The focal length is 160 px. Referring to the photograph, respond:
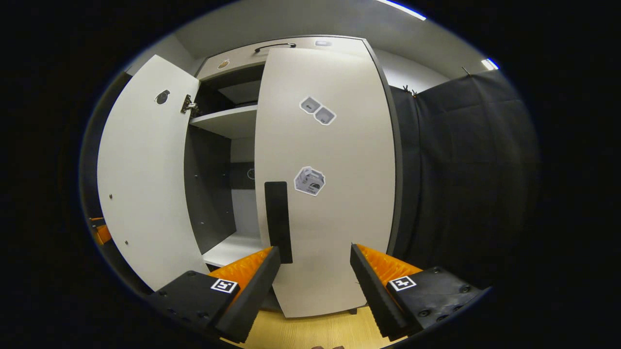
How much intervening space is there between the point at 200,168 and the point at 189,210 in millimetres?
141

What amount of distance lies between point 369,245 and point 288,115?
0.29 metres

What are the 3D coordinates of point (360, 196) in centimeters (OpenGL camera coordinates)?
(8.1, -3.4, -24.4)

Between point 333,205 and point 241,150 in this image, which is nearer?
point 333,205

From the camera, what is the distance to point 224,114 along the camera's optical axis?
1.006 ft

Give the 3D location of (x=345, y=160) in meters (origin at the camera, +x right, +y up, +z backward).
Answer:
(0.054, 0.031, -0.239)

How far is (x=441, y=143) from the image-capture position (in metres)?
0.71

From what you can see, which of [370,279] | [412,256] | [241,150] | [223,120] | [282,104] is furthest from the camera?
[412,256]

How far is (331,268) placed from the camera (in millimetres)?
249

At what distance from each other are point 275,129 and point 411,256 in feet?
4.19

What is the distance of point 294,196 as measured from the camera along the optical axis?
0.23 metres

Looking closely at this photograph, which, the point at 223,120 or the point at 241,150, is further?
the point at 241,150

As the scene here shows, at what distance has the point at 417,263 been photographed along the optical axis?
30.82 inches

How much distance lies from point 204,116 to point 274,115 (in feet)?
0.80

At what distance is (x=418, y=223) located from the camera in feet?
2.86

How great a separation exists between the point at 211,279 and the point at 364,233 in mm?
247

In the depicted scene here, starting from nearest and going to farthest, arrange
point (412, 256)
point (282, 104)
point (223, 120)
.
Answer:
point (282, 104) → point (223, 120) → point (412, 256)

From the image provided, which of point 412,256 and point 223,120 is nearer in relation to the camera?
point 223,120

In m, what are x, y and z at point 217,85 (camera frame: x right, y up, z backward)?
(-0.295, 0.333, -0.339)

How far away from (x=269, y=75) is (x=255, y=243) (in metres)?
0.56

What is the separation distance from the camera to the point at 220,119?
1.079 feet

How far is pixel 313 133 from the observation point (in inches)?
9.17

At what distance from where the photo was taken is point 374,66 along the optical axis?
24.2 cm
